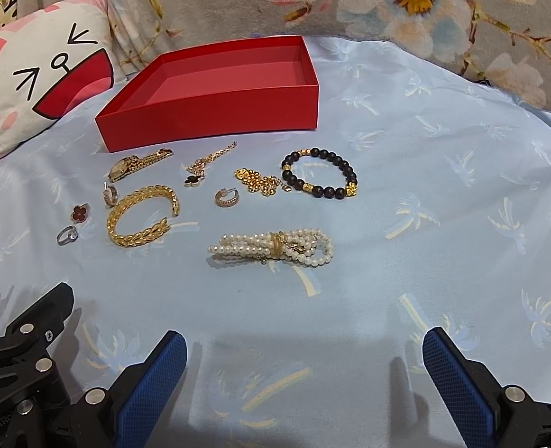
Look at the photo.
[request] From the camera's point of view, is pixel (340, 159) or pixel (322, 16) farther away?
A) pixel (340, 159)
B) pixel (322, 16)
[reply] B) pixel (322, 16)
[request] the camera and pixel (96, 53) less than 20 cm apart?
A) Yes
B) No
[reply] B) No
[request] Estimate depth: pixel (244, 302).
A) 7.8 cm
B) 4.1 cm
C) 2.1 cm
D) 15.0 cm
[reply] D) 15.0 cm
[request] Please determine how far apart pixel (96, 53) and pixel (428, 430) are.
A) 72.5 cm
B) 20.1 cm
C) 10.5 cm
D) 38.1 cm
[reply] A) 72.5 cm
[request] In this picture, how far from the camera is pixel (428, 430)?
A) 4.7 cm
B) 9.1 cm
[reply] B) 9.1 cm
